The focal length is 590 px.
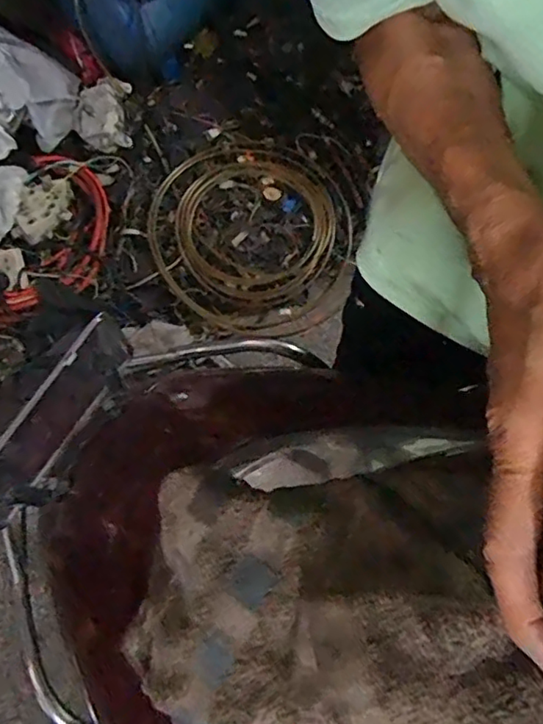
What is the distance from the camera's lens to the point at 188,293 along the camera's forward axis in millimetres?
1239

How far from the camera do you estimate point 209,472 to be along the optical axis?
33.9cm

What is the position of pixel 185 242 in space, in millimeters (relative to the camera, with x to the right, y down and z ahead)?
(-186, -258, 1260)

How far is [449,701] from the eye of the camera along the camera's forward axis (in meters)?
0.243

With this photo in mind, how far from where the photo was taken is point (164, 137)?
1323 mm

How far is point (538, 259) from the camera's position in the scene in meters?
0.208

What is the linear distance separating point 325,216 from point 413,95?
40.68 inches

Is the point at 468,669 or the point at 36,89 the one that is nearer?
the point at 468,669

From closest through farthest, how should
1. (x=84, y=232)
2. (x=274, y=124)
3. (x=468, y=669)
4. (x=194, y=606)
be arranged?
(x=468, y=669) → (x=194, y=606) → (x=84, y=232) → (x=274, y=124)

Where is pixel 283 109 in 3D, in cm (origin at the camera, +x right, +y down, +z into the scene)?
(2.9, -59.8, 138.9)

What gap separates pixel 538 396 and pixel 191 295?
1.092m

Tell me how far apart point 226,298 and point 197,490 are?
945 mm

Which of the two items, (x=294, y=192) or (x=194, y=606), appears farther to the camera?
(x=294, y=192)

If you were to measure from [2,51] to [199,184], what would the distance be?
1.582 feet

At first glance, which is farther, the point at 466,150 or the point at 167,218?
the point at 167,218

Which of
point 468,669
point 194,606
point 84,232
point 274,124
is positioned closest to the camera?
point 468,669

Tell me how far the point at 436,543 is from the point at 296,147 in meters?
1.206

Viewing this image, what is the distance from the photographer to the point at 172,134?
1.330 metres

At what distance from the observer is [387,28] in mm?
307

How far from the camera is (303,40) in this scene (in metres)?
1.423

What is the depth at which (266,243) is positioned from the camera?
1.286m

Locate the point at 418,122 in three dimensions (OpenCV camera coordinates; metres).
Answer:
(0.071, -0.116, 0.285)

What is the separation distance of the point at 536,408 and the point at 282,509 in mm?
161
